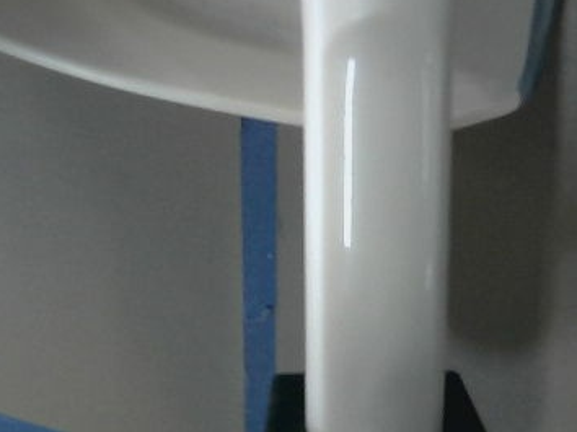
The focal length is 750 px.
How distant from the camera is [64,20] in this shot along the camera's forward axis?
0.17 meters

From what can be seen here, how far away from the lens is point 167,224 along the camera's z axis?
8.40 inches

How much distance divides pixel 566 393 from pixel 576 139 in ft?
0.21

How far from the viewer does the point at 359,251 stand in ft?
0.39

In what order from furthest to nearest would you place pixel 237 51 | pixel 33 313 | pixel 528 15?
pixel 33 313
pixel 237 51
pixel 528 15

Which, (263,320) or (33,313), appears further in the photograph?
(33,313)

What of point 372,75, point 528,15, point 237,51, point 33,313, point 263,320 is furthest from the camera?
point 33,313

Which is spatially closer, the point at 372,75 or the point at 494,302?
the point at 372,75

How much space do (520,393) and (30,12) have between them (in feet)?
0.49

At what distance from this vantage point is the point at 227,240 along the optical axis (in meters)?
0.21

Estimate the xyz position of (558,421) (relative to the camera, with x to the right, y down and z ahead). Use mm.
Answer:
(66, 50, 189)

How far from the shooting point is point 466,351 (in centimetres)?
19.2

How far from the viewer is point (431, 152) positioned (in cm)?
11.7

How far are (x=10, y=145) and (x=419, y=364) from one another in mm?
152

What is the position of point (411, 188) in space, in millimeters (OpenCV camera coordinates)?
(19, -4, 118)

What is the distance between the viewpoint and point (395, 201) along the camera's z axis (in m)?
0.12

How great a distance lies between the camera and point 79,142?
8.46 inches

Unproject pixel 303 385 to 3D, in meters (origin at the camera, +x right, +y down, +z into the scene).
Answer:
(0.003, 0.034, 0.156)

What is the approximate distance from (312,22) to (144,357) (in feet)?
0.48

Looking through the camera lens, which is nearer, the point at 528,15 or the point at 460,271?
the point at 528,15

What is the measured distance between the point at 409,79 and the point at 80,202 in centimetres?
13.5

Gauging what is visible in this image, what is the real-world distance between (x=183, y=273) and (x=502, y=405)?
0.304 feet

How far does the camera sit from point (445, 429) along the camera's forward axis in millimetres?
136
